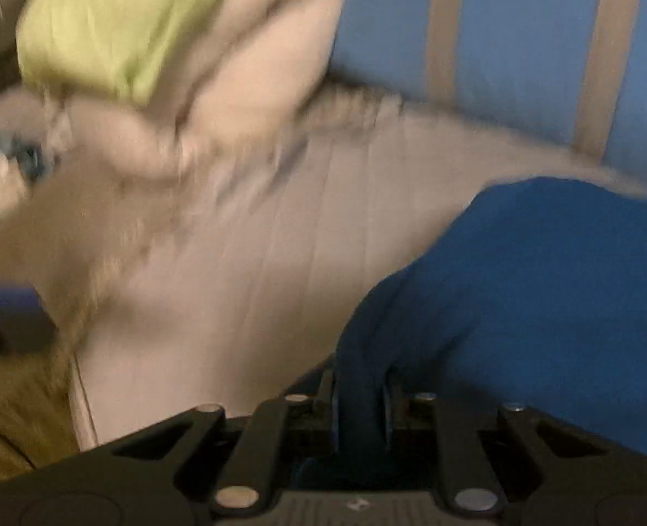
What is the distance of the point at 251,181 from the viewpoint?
0.430 metres

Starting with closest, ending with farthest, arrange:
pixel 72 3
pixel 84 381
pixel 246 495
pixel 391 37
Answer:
pixel 246 495, pixel 84 381, pixel 72 3, pixel 391 37

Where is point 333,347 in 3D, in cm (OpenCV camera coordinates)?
(0.6, 5.5, 26.4)

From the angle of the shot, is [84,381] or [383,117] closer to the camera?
[84,381]

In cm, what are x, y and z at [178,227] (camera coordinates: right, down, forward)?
(-15.1, -3.8, 41.0)

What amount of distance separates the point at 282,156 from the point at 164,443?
0.396 metres

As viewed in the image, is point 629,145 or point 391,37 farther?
point 391,37

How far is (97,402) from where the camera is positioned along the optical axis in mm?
264

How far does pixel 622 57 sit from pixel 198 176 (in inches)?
19.28

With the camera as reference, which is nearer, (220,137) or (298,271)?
(298,271)

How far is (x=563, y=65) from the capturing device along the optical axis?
1.084ft

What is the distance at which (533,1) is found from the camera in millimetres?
324

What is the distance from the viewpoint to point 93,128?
1.584 ft

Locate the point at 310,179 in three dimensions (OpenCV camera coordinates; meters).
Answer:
(-0.015, -0.091, 0.447)

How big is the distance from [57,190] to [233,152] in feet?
1.105

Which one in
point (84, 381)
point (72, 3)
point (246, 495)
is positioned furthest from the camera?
point (72, 3)

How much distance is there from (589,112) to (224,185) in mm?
387

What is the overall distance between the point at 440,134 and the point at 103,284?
0.421m

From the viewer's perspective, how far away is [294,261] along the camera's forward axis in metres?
0.342

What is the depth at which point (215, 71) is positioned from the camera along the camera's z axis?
0.473m

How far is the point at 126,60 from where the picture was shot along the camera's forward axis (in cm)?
34.8

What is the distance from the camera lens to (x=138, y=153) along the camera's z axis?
1.485ft

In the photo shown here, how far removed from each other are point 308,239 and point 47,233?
386mm
